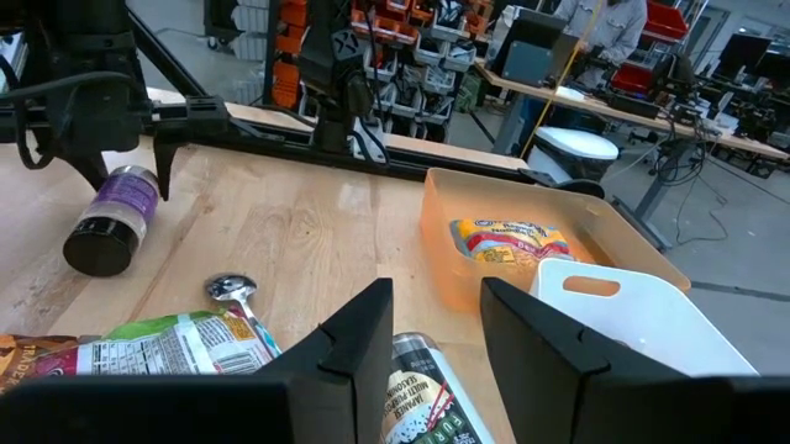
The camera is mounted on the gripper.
If the black lid swapped spots with whatever lies at the centre of the frame, would the centre item head right or left? Format: JSON
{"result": "left"}
If this photo were mirrored left to right, would the black lid end up on the left half? Format: JSON
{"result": "no"}
